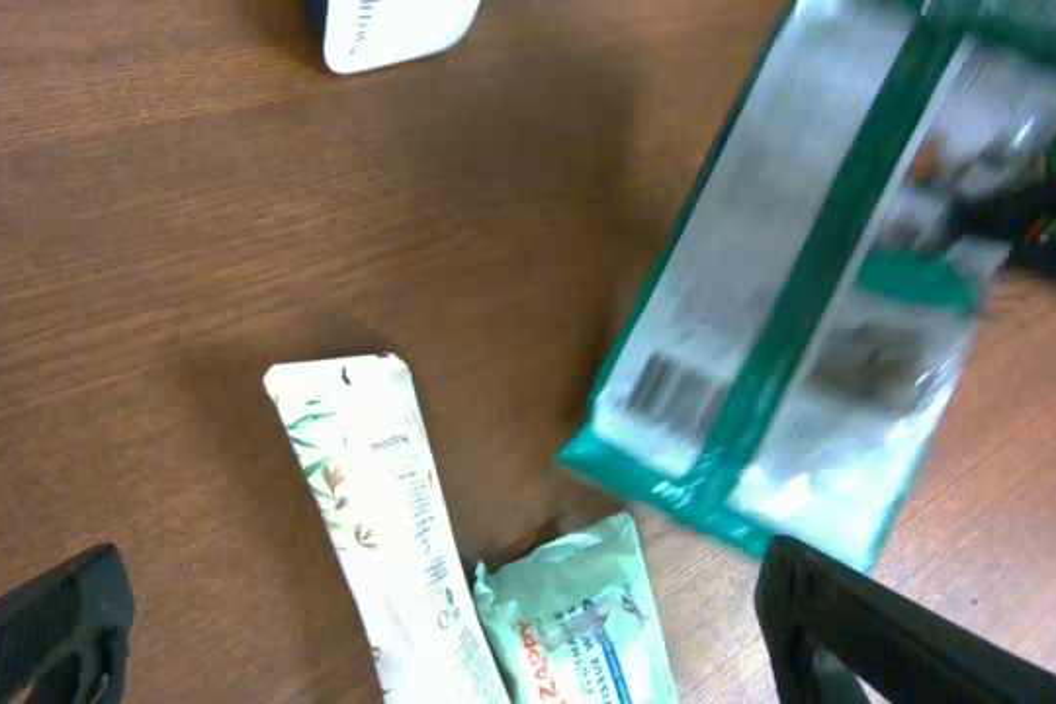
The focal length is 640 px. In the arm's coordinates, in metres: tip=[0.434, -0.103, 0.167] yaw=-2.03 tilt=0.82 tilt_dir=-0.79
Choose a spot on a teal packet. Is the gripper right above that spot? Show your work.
Teal packet: at (779, 378)
Where the gripper would land: (300, 562)
Error right in the image ~ 0.188 m
Error up in the image ~ 0.075 m
Image right, in the arm's axes = (cos(yaw), sin(yaw)) = (cos(-2.03), sin(-2.03)) = (-0.443, -0.896)
Image up, in the arm's axes = (-sin(yaw), cos(yaw)) = (0.896, -0.443)
Move = error right * image right + error up * image up = 0.188 * (-0.443, -0.896) + 0.075 * (0.896, -0.443) = (-0.016, -0.202) m
Goal = tip + move = (0.434, -0.103) + (-0.016, -0.202) = (0.418, -0.305) m
Length of the move = sqrt((-0.016)**2 + (-0.202)**2) = 0.203 m
Lined up (within 0.02 m)? 0.203 >= 0.02, so no
